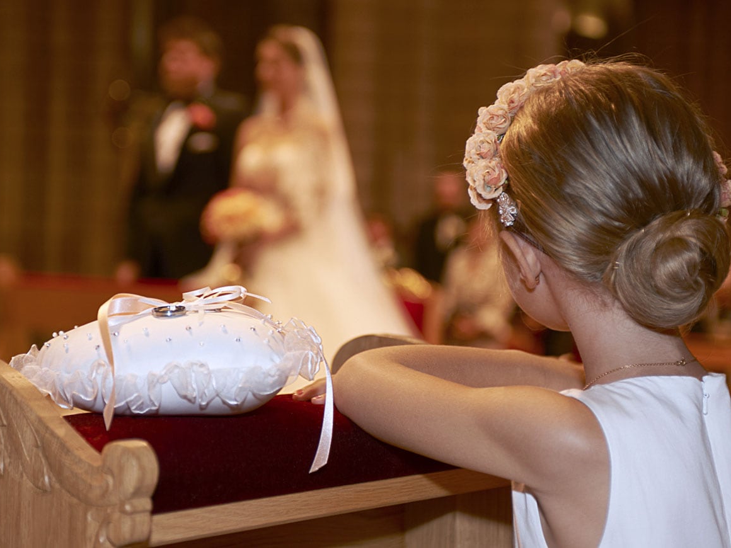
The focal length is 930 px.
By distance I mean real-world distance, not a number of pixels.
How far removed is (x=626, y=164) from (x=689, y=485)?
45cm

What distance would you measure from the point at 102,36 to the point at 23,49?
850mm

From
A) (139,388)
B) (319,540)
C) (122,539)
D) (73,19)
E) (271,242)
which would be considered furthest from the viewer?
(73,19)

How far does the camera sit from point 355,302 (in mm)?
6109

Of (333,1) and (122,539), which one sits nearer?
(122,539)

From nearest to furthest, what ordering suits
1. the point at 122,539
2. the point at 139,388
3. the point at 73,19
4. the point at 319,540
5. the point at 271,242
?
the point at 122,539
the point at 139,388
the point at 319,540
the point at 271,242
the point at 73,19

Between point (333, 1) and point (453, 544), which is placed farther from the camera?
point (333, 1)

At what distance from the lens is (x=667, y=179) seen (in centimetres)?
128

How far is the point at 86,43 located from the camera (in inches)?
403

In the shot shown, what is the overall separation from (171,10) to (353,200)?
5.12 metres

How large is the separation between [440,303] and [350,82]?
3.91 m

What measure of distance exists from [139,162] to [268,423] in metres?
5.91

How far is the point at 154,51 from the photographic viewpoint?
33.6 ft

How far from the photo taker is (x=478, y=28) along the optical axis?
10.7 meters

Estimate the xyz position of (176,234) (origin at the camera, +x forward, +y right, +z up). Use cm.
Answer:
(678, -139, 29)

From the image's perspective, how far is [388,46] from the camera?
1074 centimetres

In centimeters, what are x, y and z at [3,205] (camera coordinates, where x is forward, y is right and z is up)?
(990, -388, 74)

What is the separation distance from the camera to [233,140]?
6.76m

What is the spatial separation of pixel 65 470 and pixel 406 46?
10.2 metres

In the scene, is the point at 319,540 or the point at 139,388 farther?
the point at 319,540

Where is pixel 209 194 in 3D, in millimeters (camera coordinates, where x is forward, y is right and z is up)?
(6840, -1153, 589)

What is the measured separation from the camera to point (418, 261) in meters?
10.0

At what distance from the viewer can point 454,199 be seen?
10.0 m
